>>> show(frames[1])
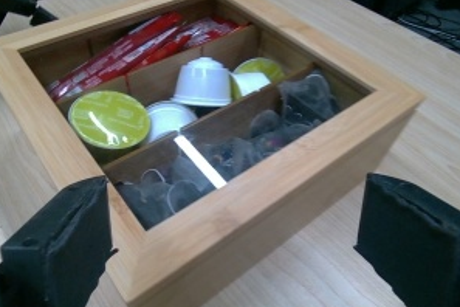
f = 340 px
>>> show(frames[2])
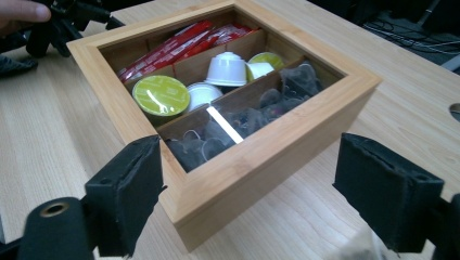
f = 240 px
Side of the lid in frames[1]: left.
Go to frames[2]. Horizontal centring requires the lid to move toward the right.
